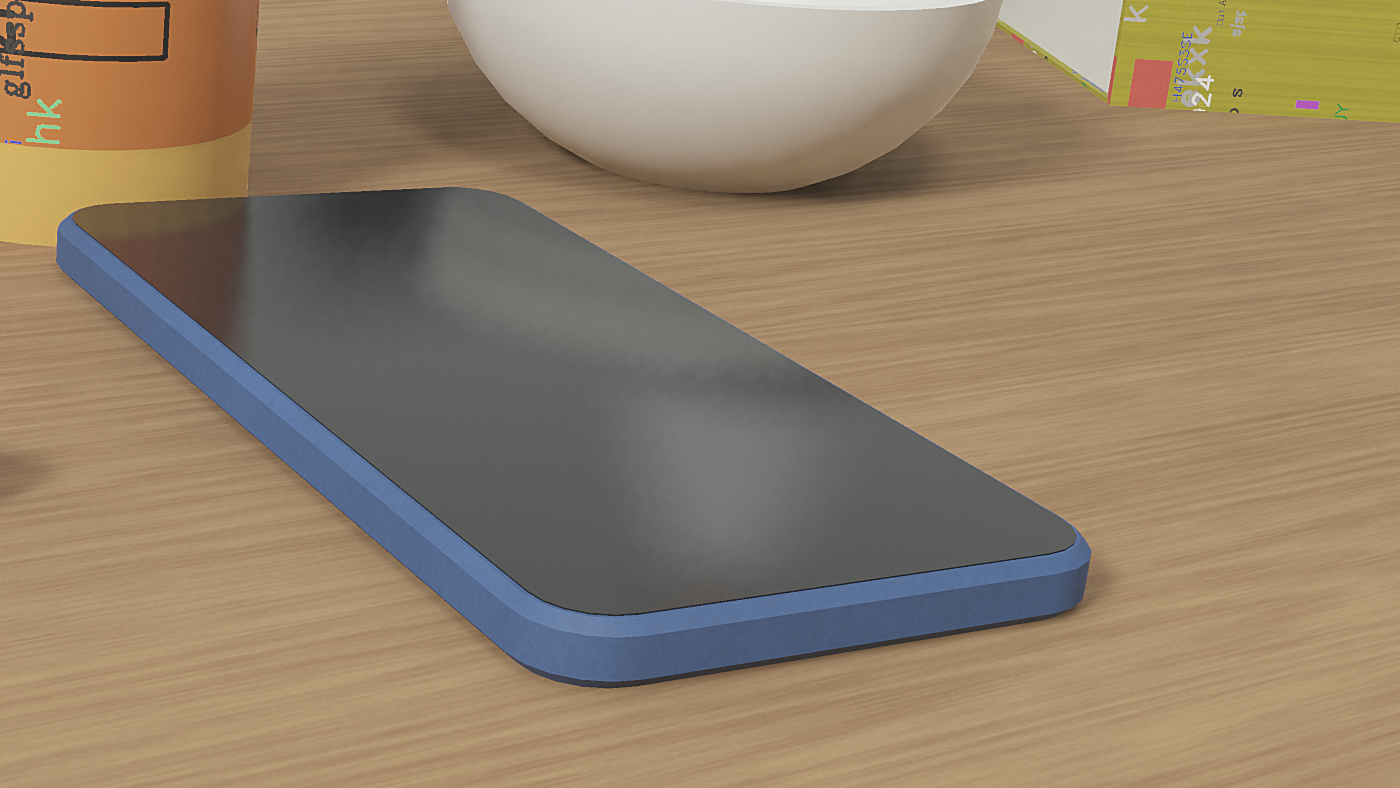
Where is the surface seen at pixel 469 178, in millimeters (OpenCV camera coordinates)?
(-39, -37, 474)

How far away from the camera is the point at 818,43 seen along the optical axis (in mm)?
449

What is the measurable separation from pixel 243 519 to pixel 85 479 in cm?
2.1

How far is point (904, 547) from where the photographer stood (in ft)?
1.03

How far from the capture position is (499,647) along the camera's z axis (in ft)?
0.96

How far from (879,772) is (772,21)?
19.5 cm

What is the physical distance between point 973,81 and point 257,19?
0.21 meters

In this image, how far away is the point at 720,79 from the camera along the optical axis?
1.480 ft

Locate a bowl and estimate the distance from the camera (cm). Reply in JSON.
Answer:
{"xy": [727, 80], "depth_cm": 45.1}

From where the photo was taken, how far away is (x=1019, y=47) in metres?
0.64

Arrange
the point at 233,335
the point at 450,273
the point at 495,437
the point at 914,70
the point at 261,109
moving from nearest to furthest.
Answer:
the point at 495,437
the point at 233,335
the point at 450,273
the point at 914,70
the point at 261,109

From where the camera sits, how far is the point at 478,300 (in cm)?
38.2

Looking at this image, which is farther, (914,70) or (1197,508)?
(914,70)

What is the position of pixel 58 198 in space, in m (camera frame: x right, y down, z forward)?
(-0.095, -0.029, 0.409)

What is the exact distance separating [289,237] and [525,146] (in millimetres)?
105

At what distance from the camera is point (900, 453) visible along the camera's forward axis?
34.2 centimetres

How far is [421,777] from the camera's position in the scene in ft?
0.87

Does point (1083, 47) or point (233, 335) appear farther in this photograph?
point (1083, 47)
